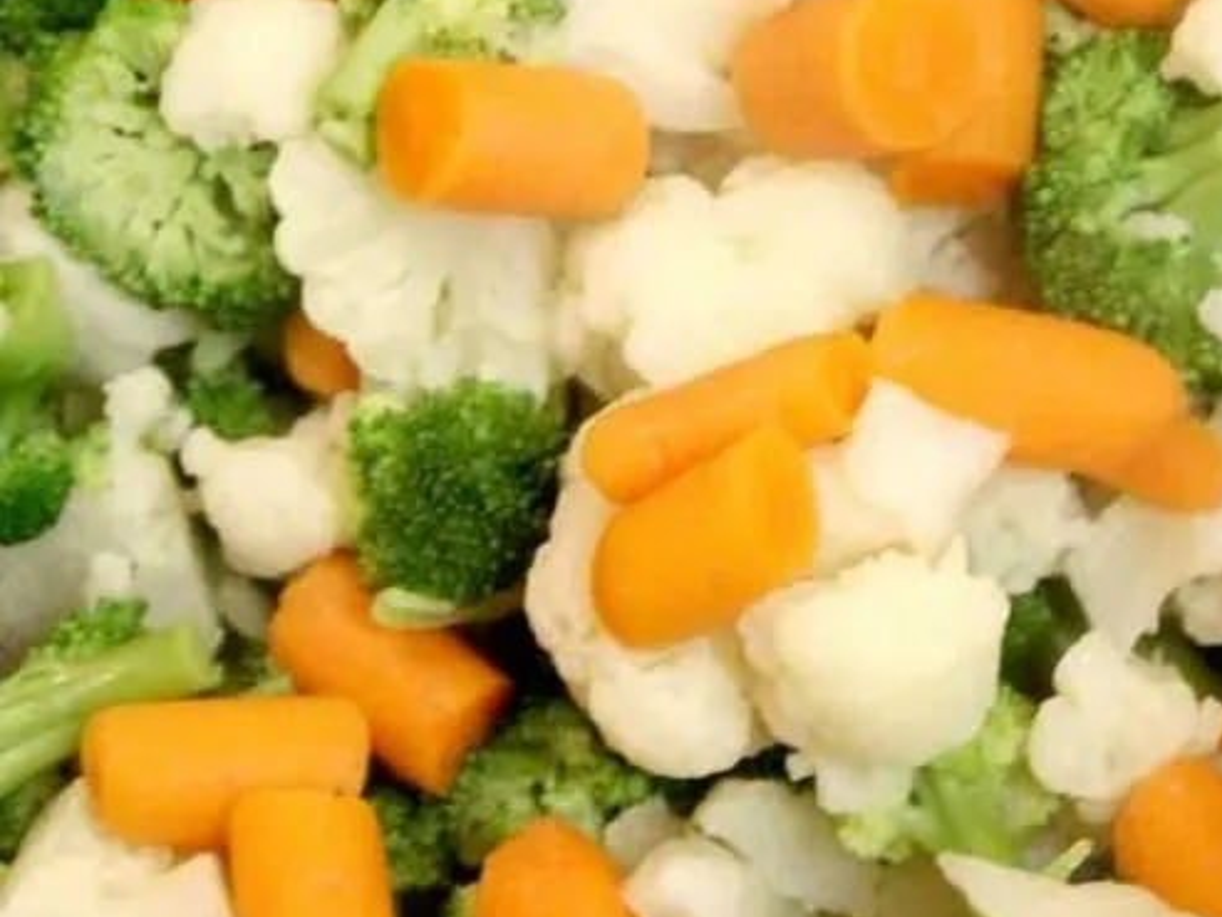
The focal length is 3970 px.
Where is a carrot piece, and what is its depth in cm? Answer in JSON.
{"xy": [1034, 382], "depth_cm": 47.3}
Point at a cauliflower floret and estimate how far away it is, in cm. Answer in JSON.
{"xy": [412, 278], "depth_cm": 49.5}
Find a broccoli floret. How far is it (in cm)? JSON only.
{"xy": [147, 174], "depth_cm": 50.5}
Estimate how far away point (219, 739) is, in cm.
47.9
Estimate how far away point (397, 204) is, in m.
0.494
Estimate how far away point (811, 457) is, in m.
0.471
